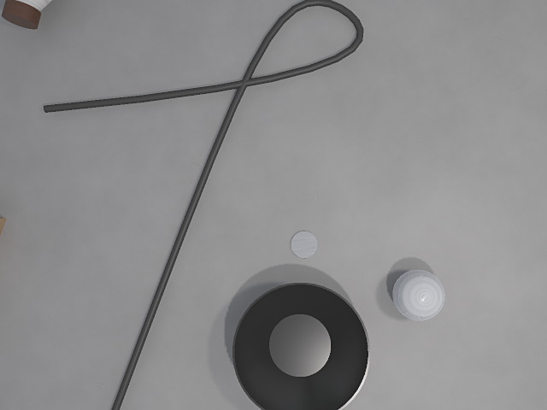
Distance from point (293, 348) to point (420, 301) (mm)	117
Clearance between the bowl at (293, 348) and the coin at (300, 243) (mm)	37
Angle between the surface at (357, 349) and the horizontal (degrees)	48
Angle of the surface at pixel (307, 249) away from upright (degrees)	90
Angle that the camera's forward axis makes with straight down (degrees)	5
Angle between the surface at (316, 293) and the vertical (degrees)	41
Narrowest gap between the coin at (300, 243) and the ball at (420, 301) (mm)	74
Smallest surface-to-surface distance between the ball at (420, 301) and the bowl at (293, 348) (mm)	34
